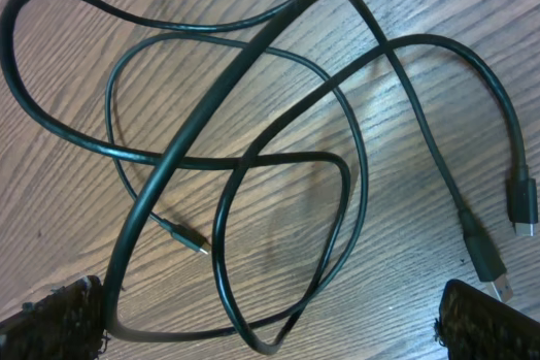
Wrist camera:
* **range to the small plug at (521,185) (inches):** 6.6
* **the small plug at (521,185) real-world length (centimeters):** 3.6
